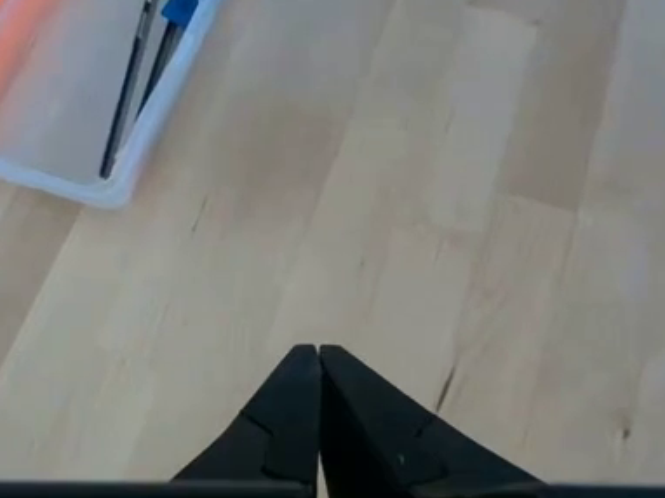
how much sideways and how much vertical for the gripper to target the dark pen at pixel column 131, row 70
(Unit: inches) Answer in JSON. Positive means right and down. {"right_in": -4.0, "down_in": -2.4}
